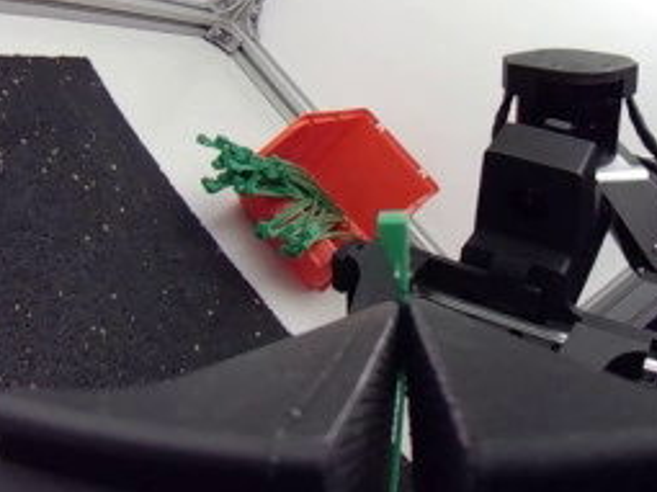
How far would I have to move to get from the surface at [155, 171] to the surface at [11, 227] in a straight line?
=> roughly 0.187 m
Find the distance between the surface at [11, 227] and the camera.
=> I'd say 0.365 m.
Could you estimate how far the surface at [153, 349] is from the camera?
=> About 0.396 m.
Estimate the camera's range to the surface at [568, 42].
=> Its depth is about 0.716 m.
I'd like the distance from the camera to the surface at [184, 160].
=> Close to 0.600 m.
